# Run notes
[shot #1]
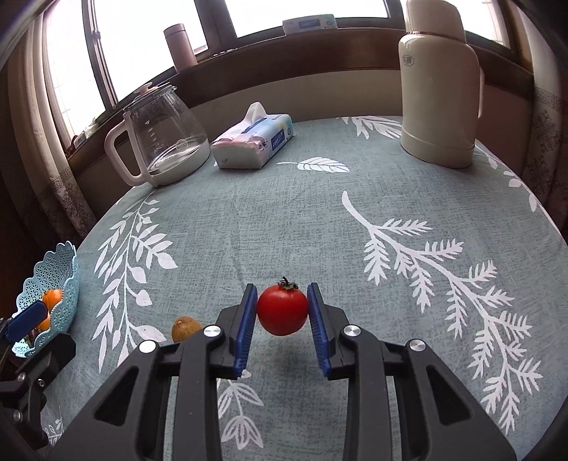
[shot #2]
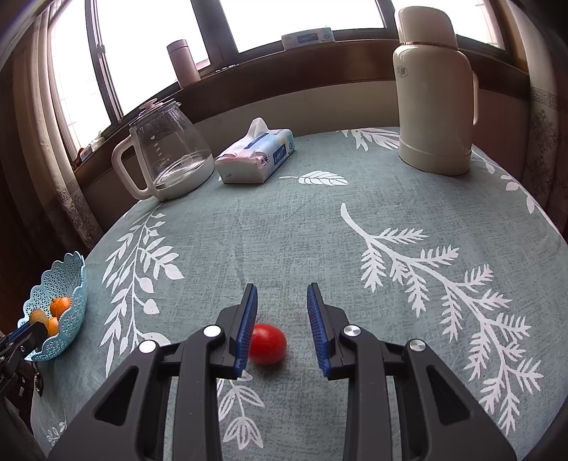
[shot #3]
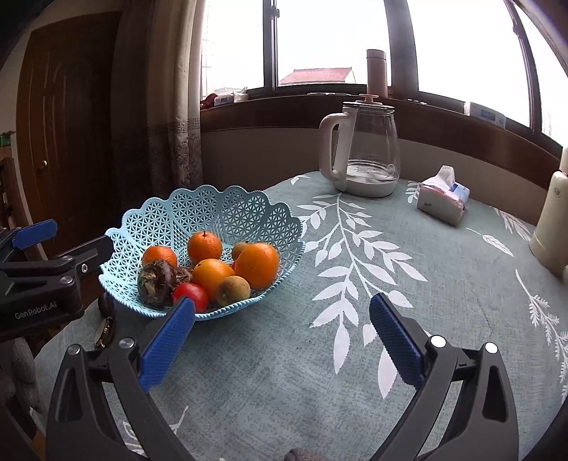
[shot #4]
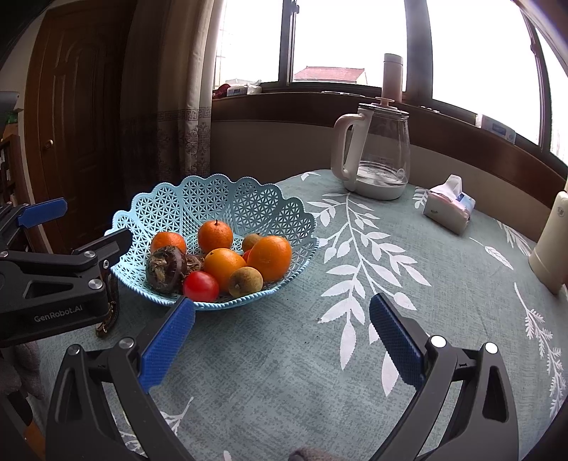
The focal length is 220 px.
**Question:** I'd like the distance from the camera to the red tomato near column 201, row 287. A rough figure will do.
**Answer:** 16cm.

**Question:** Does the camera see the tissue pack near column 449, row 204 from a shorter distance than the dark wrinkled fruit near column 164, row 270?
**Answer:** Nope.

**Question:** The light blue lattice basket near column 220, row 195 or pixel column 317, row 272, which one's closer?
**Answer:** Pixel column 317, row 272.

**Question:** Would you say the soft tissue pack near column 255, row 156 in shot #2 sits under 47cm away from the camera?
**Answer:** Yep.

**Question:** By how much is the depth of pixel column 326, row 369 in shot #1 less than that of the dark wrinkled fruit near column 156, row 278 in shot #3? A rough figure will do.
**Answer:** 9cm.

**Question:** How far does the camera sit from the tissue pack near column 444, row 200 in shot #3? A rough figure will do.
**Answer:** 31cm.

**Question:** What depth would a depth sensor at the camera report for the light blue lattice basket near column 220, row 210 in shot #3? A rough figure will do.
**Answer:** 30cm.

